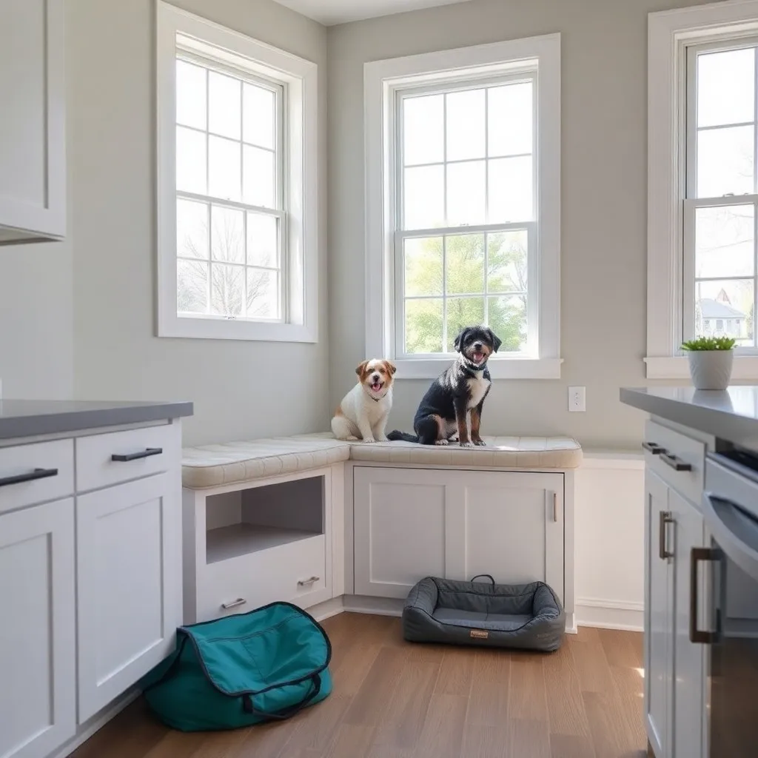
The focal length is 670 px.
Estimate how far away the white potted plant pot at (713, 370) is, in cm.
164.2
